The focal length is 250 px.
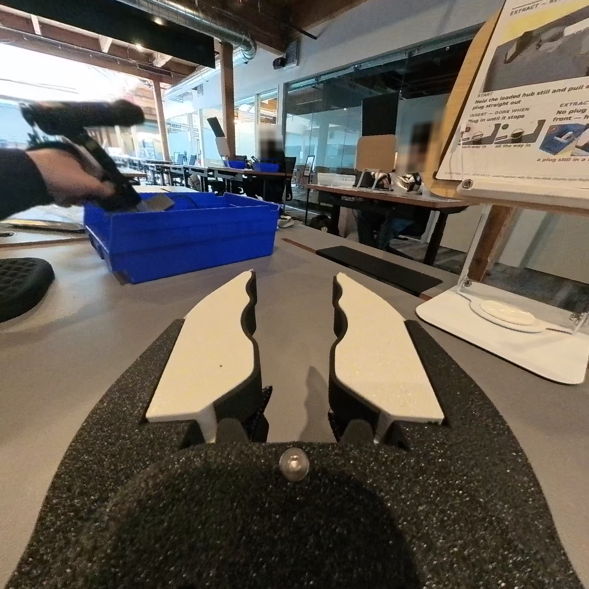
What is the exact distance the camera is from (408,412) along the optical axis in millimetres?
62

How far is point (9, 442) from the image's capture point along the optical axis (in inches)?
6.20

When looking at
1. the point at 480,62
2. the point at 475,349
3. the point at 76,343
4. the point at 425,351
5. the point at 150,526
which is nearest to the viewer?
the point at 150,526

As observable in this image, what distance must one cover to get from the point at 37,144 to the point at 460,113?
0.548 m

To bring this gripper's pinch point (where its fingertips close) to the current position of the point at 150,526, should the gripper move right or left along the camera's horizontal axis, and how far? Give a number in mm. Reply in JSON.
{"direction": "left", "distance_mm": 24}

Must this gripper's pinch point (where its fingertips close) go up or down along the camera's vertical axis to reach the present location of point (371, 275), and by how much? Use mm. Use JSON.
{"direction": "up", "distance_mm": 25}

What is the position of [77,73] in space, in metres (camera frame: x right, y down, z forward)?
(-4.301, -4.386, 4.904)

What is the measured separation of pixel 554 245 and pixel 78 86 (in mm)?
8409

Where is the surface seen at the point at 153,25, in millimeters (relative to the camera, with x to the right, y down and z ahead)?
(-2144, -4100, 3768)

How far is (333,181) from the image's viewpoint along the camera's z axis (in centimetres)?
217.7

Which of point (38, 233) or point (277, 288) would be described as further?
point (38, 233)

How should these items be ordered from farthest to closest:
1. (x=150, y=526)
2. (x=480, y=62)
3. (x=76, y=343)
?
(x=480, y=62), (x=76, y=343), (x=150, y=526)

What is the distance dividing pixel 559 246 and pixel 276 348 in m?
3.812

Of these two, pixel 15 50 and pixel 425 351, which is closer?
pixel 425 351

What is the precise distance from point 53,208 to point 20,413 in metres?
0.793

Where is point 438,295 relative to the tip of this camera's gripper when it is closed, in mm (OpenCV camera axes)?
(229, 12, 250)

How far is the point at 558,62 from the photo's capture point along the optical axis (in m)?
0.272

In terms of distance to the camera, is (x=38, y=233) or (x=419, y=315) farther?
(x=38, y=233)

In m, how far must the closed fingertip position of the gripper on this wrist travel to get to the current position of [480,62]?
0.423

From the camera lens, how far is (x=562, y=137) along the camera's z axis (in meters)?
0.269

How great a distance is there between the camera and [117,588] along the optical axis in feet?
0.116

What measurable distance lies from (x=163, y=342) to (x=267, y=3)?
634.8cm

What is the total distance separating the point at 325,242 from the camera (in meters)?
0.651

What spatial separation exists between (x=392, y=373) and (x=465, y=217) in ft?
13.272

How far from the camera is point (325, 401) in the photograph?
20.4cm

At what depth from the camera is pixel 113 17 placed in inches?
137.86

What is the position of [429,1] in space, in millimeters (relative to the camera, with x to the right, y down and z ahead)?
(1628, -3536, 2984)
